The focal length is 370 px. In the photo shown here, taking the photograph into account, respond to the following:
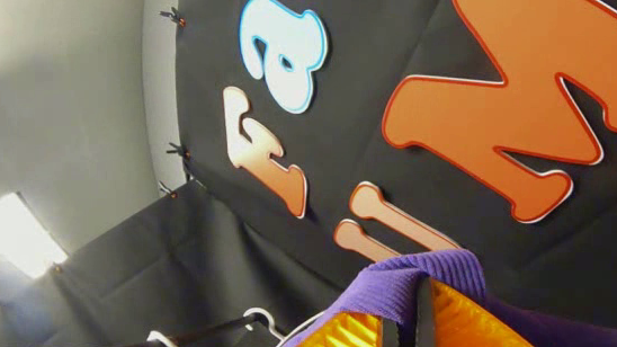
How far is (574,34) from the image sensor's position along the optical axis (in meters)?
0.29

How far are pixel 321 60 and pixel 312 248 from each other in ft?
1.73

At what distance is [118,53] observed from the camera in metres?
0.99

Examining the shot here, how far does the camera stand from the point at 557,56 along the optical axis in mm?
319

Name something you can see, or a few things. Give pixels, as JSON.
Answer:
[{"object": "hanger hook", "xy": [260, 320]}]

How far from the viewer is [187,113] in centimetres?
97.4

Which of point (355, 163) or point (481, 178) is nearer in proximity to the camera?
point (481, 178)

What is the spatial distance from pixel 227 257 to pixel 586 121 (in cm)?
103.7

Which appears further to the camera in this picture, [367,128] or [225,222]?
[225,222]

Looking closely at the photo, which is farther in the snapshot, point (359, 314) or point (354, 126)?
point (354, 126)

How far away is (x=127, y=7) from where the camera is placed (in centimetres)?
90.7

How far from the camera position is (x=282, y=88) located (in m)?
0.66

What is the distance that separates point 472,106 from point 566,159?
15.3cm

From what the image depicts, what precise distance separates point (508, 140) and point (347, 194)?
0.34 meters

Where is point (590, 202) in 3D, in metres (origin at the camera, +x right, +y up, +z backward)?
(0.384, -0.061, -0.388)

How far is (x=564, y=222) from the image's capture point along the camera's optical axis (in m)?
0.43

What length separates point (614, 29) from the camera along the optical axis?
0.837 ft

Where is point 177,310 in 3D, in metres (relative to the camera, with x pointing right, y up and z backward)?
(-0.397, -0.447, -0.923)
